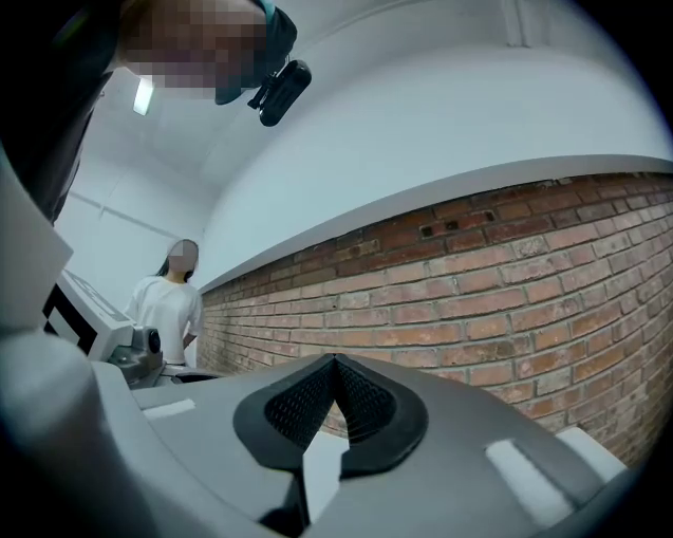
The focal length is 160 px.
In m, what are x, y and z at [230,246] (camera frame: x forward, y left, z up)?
(0.907, 0.670, 0.143)

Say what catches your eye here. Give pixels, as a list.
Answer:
- person [168, 305]

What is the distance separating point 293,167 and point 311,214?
16.16 inches

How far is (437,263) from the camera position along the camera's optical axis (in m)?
0.393

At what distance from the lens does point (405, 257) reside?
449 mm

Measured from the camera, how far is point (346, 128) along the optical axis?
1.909 feet

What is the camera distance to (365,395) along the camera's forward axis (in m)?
0.070

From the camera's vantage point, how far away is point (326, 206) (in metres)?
0.485

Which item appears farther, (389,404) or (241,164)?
(241,164)

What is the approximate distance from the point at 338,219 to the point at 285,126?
141.2 cm

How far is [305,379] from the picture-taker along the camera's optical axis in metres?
0.073

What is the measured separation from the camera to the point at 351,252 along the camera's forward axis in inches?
22.10

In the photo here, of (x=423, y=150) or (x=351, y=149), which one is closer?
(x=423, y=150)

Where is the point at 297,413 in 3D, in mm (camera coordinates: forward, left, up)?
(63, 20, -73)

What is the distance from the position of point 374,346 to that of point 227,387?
0.433 metres

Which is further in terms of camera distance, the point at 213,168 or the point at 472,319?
the point at 213,168

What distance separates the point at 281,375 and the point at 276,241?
58.2cm

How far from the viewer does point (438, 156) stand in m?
0.319
